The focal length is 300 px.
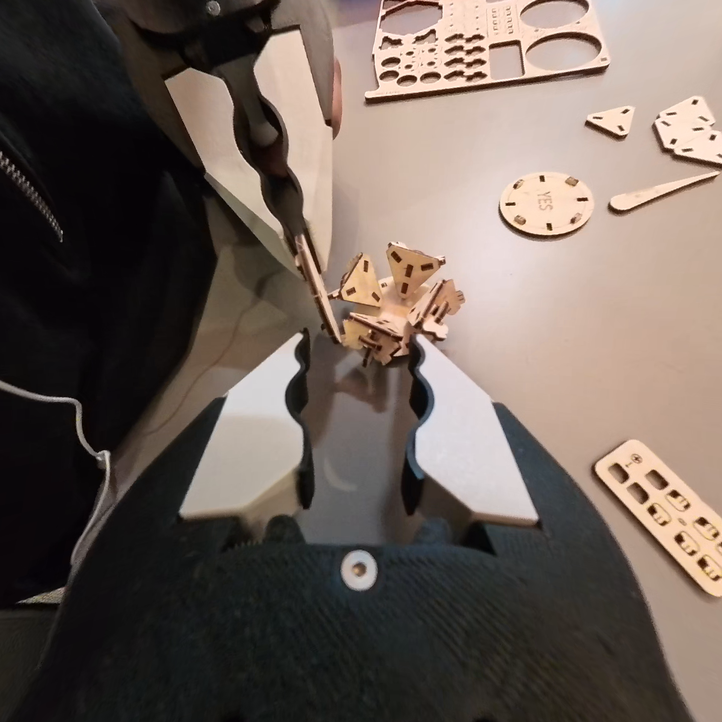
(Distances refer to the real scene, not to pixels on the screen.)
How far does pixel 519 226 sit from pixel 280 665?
0.220 metres

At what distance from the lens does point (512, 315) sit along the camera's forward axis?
169 millimetres

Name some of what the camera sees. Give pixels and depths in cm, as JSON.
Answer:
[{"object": "small wooden model", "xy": [390, 308], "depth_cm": 16.6}, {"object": "table", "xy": [547, 351], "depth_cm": 15.8}]

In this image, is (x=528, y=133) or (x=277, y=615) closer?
(x=277, y=615)

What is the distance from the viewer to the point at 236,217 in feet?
0.785

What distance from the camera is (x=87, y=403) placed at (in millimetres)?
161

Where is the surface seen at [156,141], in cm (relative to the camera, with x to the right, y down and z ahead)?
(-13.6, -14.6, 20.1)

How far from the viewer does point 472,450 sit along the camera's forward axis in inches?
2.98

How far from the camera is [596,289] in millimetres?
166

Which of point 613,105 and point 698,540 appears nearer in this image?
point 698,540

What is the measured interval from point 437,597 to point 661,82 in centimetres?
35.0

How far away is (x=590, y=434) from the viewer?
14.0 cm

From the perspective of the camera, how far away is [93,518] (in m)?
0.163

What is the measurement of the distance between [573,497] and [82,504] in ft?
0.730

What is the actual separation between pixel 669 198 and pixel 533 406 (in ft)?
0.509

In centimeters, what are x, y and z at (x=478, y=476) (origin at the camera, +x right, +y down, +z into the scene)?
(2.7, 2.6, 6.9)

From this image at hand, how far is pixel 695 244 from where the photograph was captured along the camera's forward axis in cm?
16.5

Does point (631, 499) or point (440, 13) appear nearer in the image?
point (631, 499)
